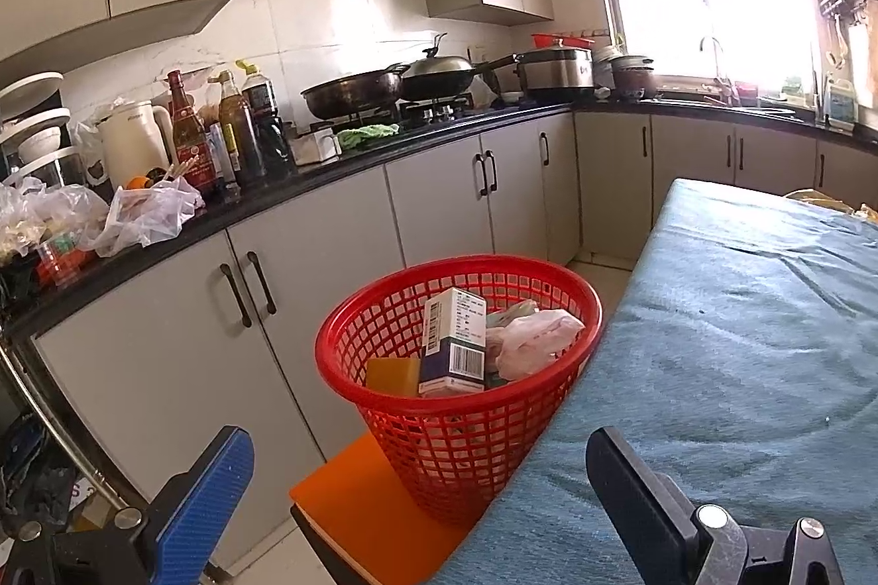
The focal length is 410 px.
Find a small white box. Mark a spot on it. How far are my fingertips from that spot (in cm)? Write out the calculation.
Where the fingertips would meet: at (419, 418), depth ≈ 13.1 cm
Small white box: at (454, 322), depth ≈ 29.0 cm
Ahead = object depth − fingertip depth = 29.0 − 13.1 = 15.9 cm
Right of the fingertips ≈ 2.4 cm
Down from the fingertips ≈ -2.8 cm
Distance = √(ahead² + right² + down²) = √(15.9² + 2.4² + (-2.8)²) = 16.3 cm
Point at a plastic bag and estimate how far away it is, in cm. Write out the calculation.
Pixel: (535, 340)
Edges: (497, 364), (572, 316)
Size in pixels = √((572 − 497)² + (364 − 316)²) = 89 px
Physical size ≈ 5.7 cm
Depth = focal length × physical size / size in pixels = 410 × 5.7 / 89 = 26.3 cm
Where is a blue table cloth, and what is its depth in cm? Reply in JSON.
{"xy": [759, 361], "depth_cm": 18.8}
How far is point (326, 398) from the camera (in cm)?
89.6
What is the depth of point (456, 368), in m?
0.278
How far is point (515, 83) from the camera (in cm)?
177.2
